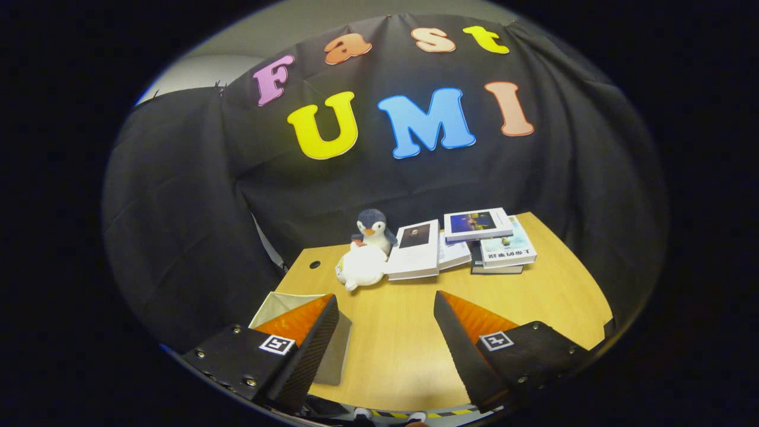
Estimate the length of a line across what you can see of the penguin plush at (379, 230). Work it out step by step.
True size ≈ 15.7 cm
Edges: (357, 221), (396, 238)
Size in the image = sqrt((396 - 357)^2 + (238 - 221)^2) = 43 px
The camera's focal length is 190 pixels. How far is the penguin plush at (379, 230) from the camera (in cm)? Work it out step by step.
Depth = focal length * true size / size in the image = 190 * 15.7 / 43 = 69.4 cm
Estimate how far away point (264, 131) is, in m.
0.755
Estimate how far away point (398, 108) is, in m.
0.663
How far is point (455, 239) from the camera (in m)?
0.622
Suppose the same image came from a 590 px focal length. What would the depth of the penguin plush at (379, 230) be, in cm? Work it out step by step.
Depth = focal length * true size / size in the image = 590 * 15.7 / 43 = 215.4 cm
